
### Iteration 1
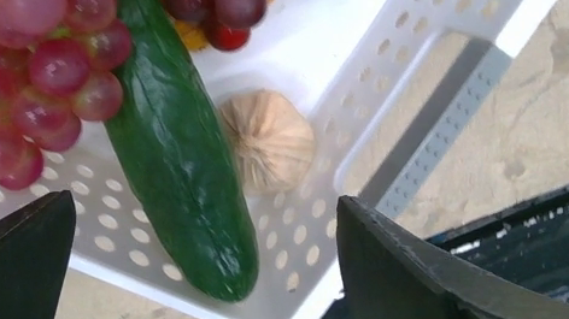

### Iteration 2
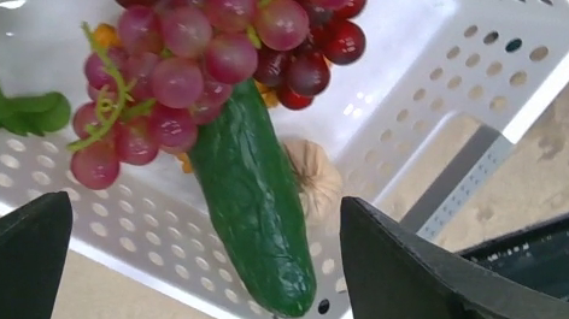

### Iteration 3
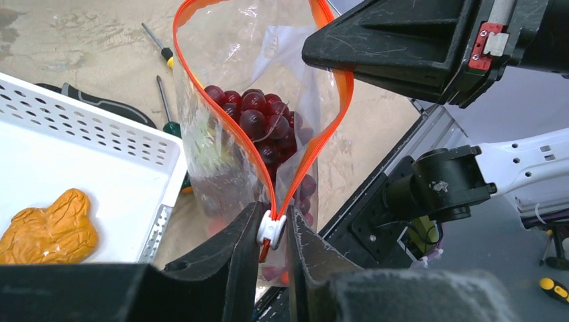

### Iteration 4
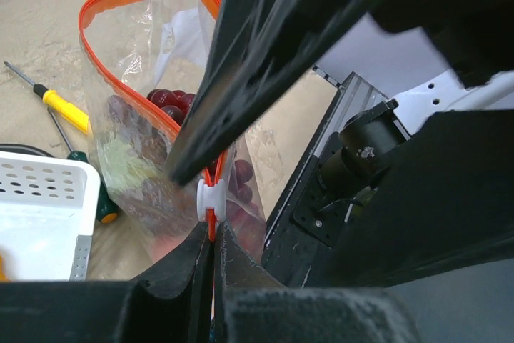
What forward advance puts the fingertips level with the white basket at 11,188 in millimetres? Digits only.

98

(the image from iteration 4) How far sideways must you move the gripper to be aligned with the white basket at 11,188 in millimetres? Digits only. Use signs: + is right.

-198

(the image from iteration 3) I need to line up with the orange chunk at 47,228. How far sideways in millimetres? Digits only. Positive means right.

-208

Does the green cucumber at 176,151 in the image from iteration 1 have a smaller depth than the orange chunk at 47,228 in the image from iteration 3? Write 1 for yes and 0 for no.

1

